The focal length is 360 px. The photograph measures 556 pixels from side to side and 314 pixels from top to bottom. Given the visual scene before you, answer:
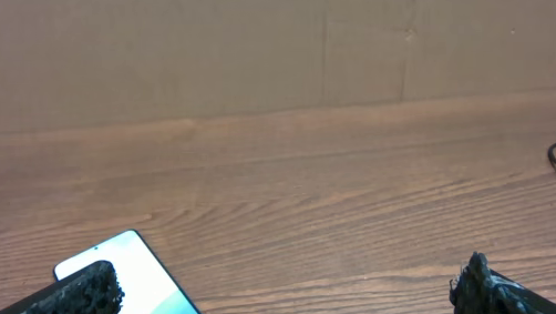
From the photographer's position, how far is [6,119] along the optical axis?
57.7cm

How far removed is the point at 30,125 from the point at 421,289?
2.012 feet

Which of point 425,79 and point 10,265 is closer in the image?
point 10,265

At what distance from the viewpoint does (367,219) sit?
1.208 feet

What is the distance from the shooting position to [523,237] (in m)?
0.33

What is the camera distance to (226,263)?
0.33 meters

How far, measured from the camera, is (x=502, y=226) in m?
0.35

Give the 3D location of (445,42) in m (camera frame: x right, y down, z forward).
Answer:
(0.292, -0.198, 0.608)

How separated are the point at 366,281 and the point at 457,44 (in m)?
0.49

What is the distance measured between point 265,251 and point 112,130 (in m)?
0.37

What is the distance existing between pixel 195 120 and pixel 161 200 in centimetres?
21.4

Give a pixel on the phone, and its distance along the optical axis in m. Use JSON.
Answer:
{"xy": [151, 303], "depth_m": 0.283}

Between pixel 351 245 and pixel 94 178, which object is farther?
pixel 94 178

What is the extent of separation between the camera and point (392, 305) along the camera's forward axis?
279 millimetres

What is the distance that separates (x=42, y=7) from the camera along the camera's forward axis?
1.670 feet

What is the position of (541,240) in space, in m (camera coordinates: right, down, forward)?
(0.251, 0.079, 0.330)

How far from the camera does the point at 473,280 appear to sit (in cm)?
8.9
